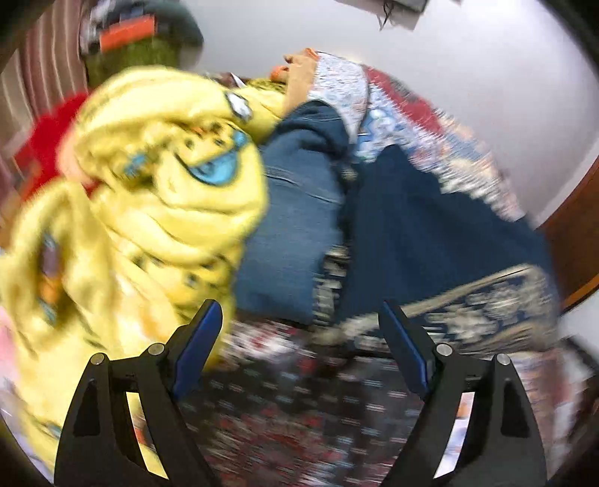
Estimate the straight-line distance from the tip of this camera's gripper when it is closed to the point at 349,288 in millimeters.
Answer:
58

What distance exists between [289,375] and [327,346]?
1.56 inches

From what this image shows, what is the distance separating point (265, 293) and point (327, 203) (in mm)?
117

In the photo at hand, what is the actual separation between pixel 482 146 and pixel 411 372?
629mm

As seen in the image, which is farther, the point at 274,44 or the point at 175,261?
the point at 274,44

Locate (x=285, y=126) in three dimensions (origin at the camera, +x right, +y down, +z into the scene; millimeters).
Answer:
(-19, -150, 273)

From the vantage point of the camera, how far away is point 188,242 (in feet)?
0.539

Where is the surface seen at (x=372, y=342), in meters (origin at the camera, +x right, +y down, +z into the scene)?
(0.055, 0.075, 0.155)

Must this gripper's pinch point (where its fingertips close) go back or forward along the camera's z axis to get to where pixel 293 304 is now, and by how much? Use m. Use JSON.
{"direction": "forward", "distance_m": 0.058}

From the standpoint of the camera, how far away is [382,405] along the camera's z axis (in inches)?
5.03

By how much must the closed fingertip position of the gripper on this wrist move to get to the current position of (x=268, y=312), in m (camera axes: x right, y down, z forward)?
(-0.027, 0.027, 0.061)

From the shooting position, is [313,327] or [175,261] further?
[313,327]

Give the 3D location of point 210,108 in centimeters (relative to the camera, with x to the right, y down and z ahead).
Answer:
(-9.1, -13.6, 19.4)

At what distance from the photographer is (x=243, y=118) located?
0.711ft

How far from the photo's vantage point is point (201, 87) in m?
0.201

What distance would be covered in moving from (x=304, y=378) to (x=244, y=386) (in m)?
0.047

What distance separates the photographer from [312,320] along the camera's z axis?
0.186m

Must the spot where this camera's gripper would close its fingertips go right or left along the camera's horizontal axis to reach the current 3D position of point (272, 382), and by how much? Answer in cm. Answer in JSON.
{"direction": "left", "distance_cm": 2.1}

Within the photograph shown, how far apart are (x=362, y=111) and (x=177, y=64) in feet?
4.304

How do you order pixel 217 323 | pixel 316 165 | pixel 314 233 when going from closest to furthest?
pixel 217 323
pixel 314 233
pixel 316 165

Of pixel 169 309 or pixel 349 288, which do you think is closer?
pixel 169 309

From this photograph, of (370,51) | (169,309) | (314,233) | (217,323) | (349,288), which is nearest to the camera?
(217,323)

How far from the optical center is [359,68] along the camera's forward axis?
385mm

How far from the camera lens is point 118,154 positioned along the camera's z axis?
17.6 centimetres

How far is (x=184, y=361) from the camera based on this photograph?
0.214 feet

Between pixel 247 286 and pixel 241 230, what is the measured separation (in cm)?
4.8

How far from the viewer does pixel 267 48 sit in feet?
2.958
